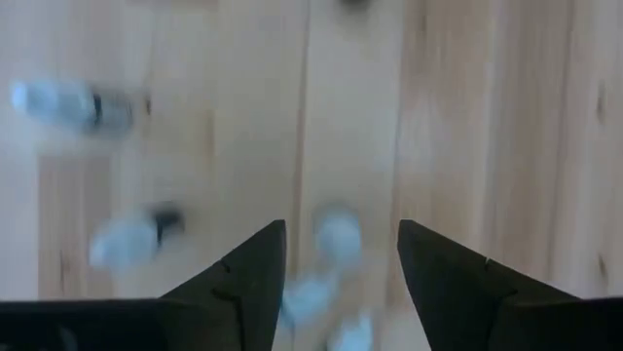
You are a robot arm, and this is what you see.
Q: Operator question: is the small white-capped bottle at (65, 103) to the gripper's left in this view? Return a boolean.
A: true
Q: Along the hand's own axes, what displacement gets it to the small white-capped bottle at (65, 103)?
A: left: 10.3 cm, then up: 4.0 cm, then forward: 2.3 cm
